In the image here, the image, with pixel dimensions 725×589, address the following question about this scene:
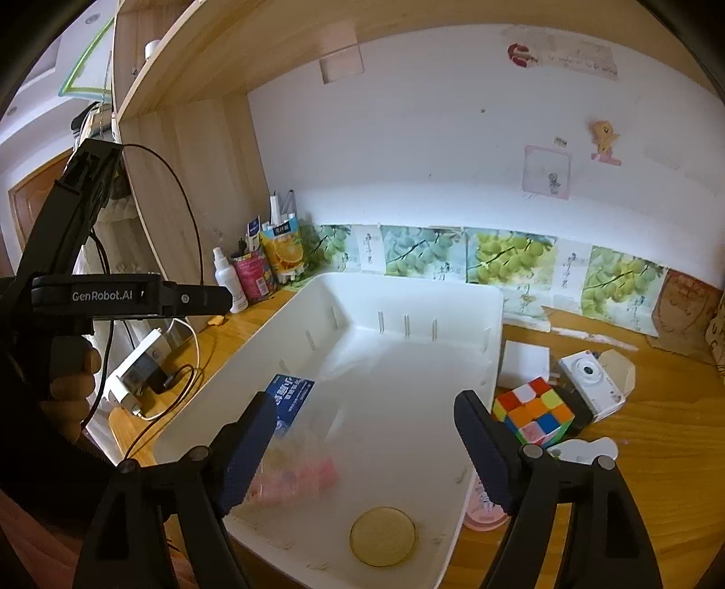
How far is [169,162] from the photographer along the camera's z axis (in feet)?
1.12

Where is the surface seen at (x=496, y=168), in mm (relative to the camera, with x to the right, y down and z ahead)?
(189, -221, 332)

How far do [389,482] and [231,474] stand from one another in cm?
19.1

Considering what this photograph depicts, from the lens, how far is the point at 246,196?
514 millimetres

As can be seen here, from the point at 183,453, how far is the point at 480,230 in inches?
19.17

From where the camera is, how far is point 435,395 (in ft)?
0.96

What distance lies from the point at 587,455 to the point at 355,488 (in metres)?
0.22

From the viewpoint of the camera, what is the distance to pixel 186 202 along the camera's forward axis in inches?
14.85

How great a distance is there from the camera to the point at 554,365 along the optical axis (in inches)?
10.98

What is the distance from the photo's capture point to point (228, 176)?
46.0cm

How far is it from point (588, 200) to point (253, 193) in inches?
24.57

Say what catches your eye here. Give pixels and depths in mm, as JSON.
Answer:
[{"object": "blurry pink packet", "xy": [298, 475], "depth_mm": 233}, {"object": "plain white bin", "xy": [476, 290], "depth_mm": 296}, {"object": "cube", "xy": [535, 410], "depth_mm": 193}, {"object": "blue printed card box", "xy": [290, 394], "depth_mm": 280}, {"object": "pale yellow disc", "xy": [383, 535], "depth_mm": 167}]

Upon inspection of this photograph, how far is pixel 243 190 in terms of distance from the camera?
0.50 metres

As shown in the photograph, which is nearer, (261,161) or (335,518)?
(335,518)

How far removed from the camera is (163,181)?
34.7 centimetres

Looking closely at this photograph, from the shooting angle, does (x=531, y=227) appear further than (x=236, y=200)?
No

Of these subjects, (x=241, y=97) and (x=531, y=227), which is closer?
(x=531, y=227)

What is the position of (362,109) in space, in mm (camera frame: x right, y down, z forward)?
(-7, -348, 367)
